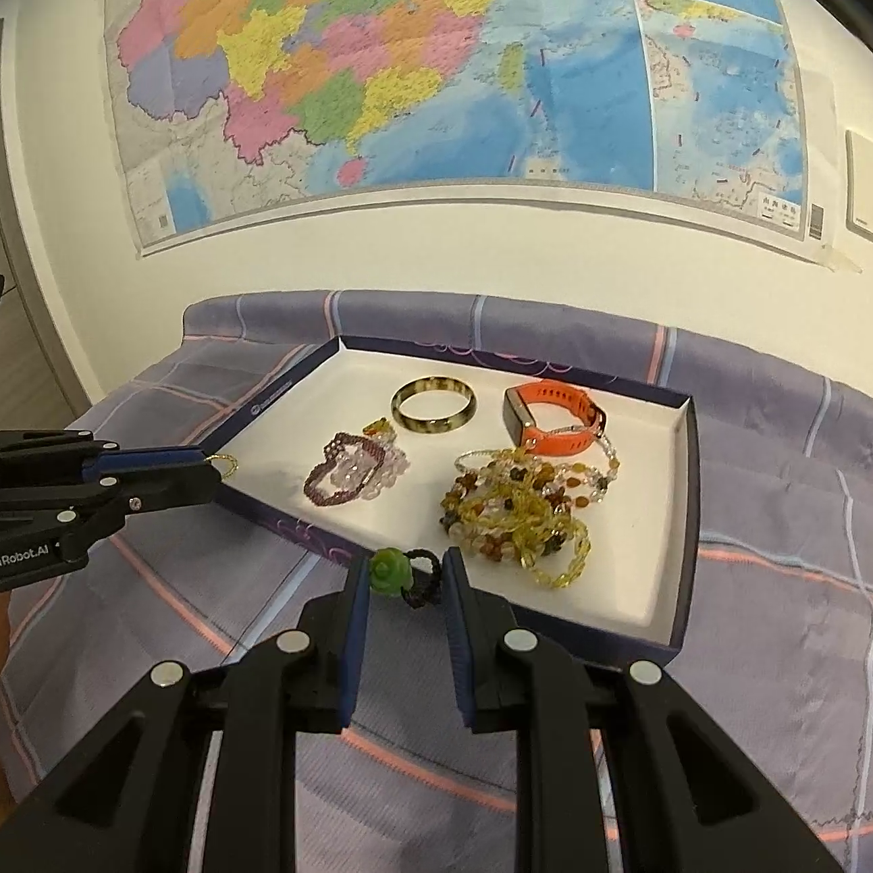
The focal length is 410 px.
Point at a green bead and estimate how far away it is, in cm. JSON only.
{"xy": [391, 569], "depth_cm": 12.6}
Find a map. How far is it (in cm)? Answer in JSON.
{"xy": [267, 127], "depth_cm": 33.0}
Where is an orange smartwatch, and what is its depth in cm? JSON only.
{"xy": [563, 441], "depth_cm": 23.7}
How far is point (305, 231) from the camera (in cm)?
40.8
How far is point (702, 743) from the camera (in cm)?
4.3
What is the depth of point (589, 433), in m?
0.23
